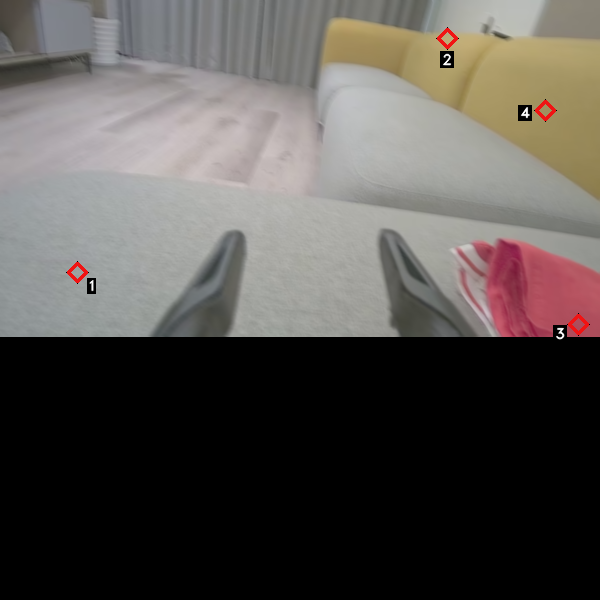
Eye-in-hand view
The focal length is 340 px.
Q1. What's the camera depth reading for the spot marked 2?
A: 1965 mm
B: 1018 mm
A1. A

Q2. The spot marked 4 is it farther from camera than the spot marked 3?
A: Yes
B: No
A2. A

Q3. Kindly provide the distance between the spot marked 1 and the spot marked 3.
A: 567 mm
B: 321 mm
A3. B

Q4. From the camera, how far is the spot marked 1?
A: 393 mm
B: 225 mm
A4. B

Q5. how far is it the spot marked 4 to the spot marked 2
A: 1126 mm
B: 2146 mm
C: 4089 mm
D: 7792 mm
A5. A

